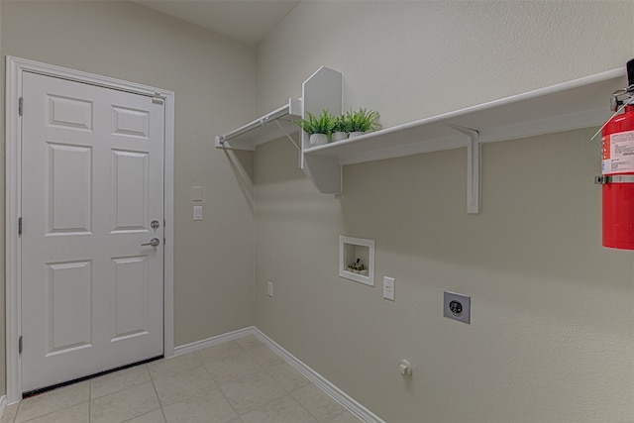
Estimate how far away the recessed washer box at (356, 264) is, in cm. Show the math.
Opposite edges: (356, 237), (356, 282)
Physical size ≈ 26.9 cm
Size in pixels = 282 − 237 = 45 px
Focal length ≈ 300 px
Distance = focal length × physical size / size in pixels = 300 × 26.9 / 45 = 179.3 cm
